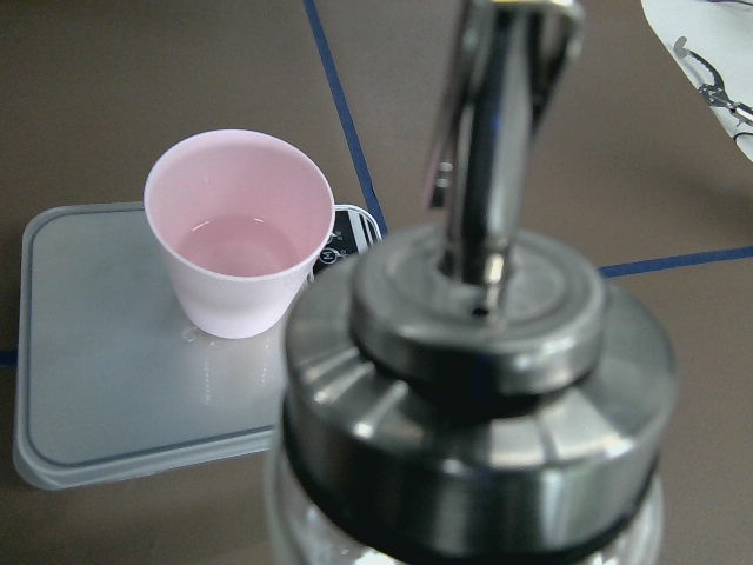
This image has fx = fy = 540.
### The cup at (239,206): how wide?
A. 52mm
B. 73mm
B

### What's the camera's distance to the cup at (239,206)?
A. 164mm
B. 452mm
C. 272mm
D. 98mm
C

